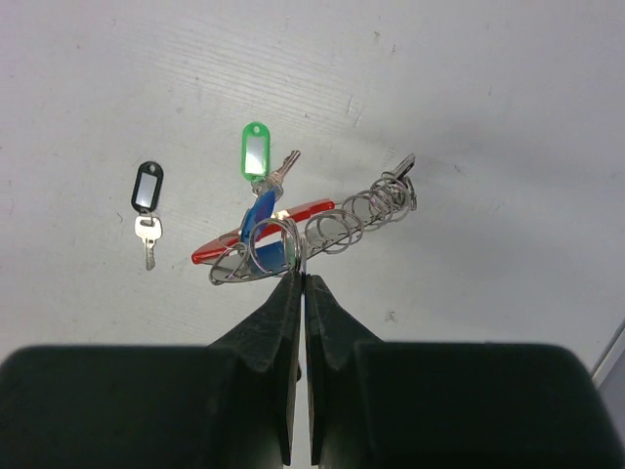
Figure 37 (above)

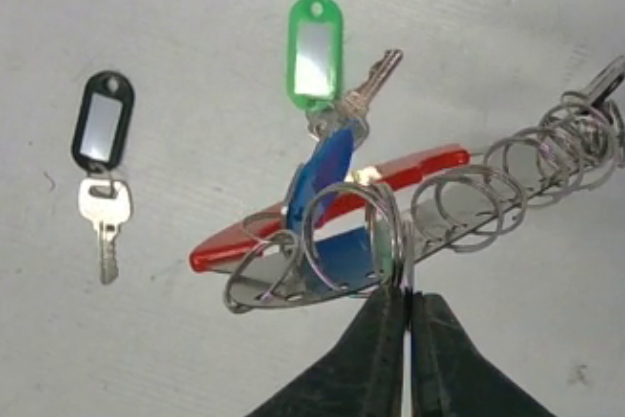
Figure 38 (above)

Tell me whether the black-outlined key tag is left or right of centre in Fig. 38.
left
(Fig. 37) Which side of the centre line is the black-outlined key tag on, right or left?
left
